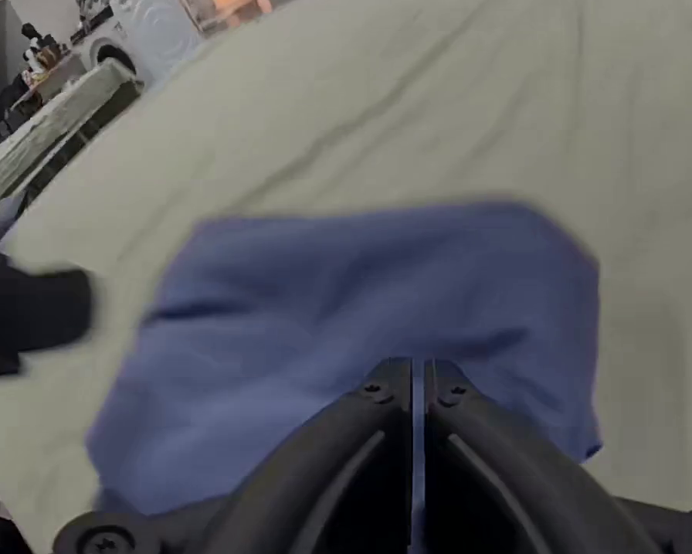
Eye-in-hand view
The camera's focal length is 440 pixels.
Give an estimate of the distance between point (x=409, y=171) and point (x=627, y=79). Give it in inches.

6.6

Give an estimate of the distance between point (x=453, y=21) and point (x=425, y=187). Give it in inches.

11.8

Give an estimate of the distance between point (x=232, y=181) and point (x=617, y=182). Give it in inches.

12.6

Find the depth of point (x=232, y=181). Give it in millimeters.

394

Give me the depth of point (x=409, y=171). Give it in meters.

0.282

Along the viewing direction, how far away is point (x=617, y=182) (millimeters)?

194

